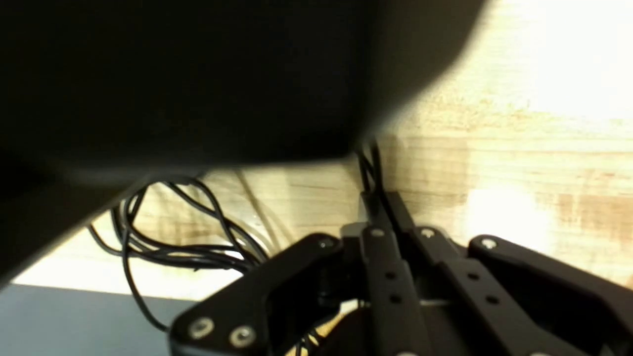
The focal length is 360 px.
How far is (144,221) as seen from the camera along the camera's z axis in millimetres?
192

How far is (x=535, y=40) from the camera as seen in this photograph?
154 millimetres

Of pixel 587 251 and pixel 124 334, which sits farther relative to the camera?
pixel 124 334

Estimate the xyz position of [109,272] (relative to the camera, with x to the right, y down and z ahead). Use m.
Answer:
(-0.116, 0.052, 0.202)

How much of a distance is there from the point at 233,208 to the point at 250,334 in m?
0.106

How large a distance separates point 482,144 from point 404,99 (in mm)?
41

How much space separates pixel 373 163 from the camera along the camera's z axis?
17.1 cm

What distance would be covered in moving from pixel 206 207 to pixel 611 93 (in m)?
0.192

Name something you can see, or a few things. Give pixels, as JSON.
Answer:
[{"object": "black cable", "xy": [377, 166]}]

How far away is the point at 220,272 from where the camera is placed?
194 millimetres

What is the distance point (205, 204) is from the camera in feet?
0.611

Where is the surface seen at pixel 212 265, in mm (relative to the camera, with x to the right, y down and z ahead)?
(-55, 46, 191)

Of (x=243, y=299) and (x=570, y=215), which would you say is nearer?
(x=243, y=299)

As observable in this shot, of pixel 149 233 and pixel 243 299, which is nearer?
pixel 243 299

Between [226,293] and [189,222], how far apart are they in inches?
4.14

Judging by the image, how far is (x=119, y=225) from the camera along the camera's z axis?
0.194m

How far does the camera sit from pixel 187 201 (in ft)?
0.609

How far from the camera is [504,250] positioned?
0.115 metres
